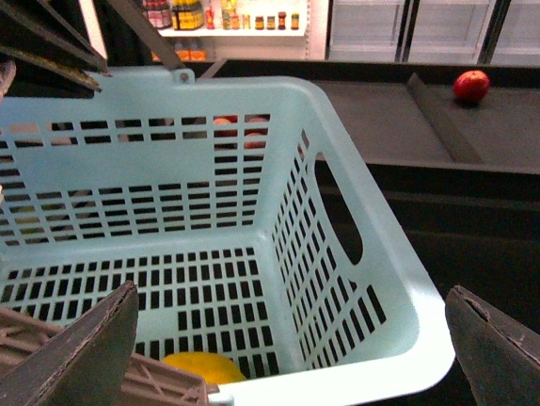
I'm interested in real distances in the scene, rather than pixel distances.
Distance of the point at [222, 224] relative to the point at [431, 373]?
32.0 centimetres
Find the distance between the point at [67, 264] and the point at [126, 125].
About 17.2 centimetres.
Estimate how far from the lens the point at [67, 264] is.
I'd say 40.8 centimetres.
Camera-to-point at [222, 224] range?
About 44.8 centimetres.
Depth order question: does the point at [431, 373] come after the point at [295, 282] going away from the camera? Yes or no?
No.
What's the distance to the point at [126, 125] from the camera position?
36.8 centimetres, roughly.
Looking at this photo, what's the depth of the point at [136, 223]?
About 41.9 centimetres.
